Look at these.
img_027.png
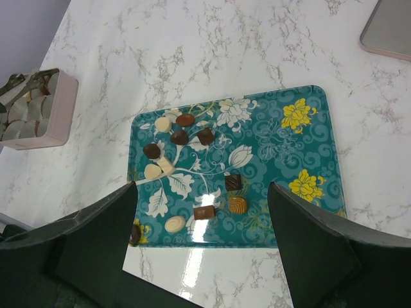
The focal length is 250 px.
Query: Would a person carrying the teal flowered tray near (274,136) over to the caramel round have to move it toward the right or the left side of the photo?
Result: Left
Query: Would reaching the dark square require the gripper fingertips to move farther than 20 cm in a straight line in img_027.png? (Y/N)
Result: Y
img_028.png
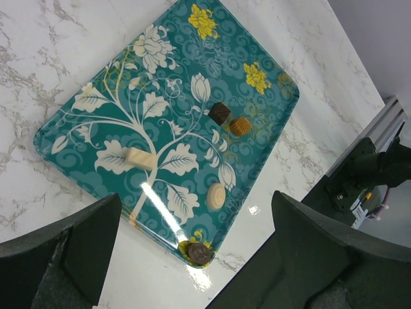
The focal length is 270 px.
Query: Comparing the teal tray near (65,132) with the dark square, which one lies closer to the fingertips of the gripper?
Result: The teal tray
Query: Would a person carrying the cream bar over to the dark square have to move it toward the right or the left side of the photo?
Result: Right
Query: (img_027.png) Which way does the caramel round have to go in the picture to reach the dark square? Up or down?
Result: Down
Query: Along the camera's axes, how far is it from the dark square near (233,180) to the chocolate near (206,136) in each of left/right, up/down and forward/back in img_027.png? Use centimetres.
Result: 4.5 cm left, 7.6 cm up, 3.3 cm forward
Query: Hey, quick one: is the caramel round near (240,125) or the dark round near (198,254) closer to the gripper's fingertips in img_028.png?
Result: The dark round
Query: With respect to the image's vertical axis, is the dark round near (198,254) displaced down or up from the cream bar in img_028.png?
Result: Down
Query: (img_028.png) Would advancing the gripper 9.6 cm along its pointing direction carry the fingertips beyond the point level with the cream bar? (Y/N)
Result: N
